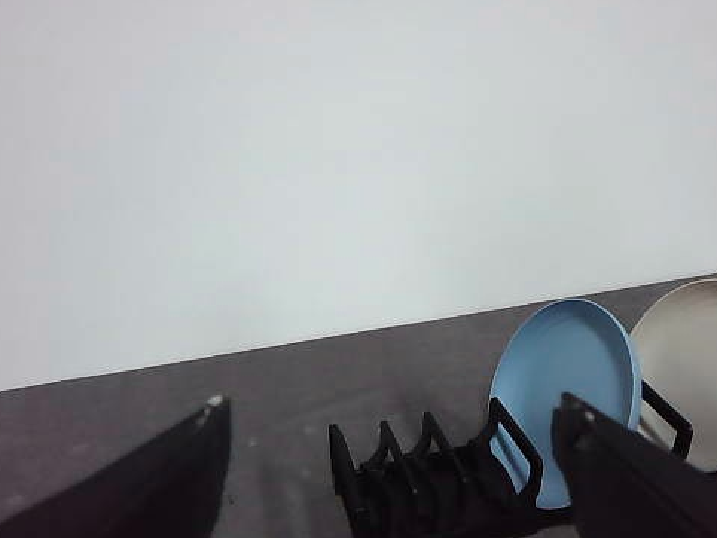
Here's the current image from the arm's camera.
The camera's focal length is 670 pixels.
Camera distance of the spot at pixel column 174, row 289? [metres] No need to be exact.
The spot at pixel column 174, row 289 sits about 0.89 metres away.

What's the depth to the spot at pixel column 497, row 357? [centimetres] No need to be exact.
Roughly 88 centimetres.

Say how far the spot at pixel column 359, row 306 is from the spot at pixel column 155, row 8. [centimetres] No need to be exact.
I get 45 centimetres.

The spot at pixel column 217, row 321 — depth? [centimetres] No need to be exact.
It's 92 centimetres away.

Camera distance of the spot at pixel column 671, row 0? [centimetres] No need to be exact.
Looks like 88 centimetres.

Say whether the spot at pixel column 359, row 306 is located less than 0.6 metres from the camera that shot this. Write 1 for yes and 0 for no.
0

